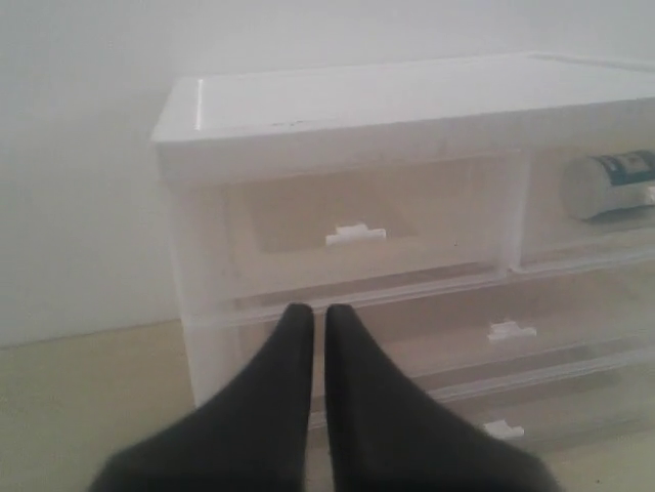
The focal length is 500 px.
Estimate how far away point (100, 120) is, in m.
0.434
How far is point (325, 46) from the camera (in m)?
0.455
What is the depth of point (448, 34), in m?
0.477
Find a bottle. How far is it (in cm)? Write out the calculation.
Position in the image: (599, 185)
Opposite edges: (605, 154), (611, 210)
Size in the image = sqrt((611 - 605)^2 + (210 - 154)^2) = 56 px
Real size ≈ 3.3 cm
Distance from the camera = focal length * real size / size in the image = 500 * 3.3 / 56 = 29.5 cm
